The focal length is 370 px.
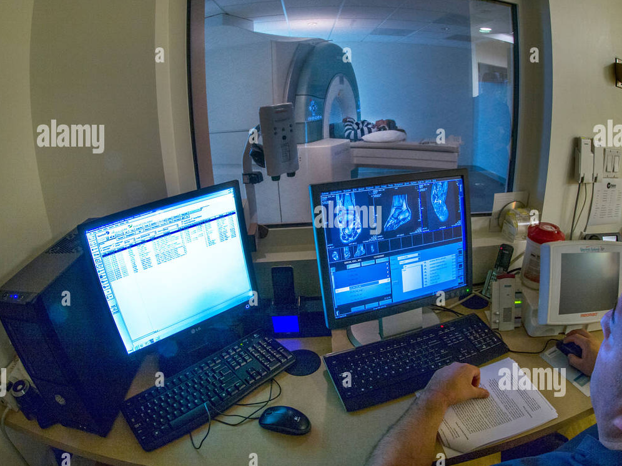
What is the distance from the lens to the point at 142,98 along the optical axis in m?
1.42

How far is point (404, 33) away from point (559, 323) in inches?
143

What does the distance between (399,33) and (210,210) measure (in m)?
3.60

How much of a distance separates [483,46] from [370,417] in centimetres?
204

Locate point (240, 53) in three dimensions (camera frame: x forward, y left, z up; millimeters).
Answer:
(2565, 451, 1186)

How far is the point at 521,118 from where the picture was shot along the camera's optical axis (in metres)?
1.66

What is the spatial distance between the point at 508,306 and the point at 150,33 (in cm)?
160

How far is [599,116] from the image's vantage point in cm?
162

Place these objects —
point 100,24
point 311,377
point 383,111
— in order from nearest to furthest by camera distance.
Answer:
point 311,377, point 100,24, point 383,111

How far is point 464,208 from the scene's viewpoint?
1.25 meters

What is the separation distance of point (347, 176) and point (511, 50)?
110 cm

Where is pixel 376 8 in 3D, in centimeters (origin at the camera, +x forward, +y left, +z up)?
(277, -50, 166)

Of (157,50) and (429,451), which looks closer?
(429,451)

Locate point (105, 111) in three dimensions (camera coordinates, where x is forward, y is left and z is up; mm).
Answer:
(1425, 724, 430)

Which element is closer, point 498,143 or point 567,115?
point 567,115

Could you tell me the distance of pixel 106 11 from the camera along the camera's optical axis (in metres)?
1.38

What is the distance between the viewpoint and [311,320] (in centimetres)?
139

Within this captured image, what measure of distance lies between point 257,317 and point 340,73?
2.15 metres

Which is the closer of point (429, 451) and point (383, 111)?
point (429, 451)

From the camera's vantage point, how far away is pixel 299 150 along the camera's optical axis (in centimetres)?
220

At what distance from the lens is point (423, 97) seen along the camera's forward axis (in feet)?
14.8

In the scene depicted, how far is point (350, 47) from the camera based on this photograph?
15.2 ft

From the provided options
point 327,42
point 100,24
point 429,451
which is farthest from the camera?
point 327,42
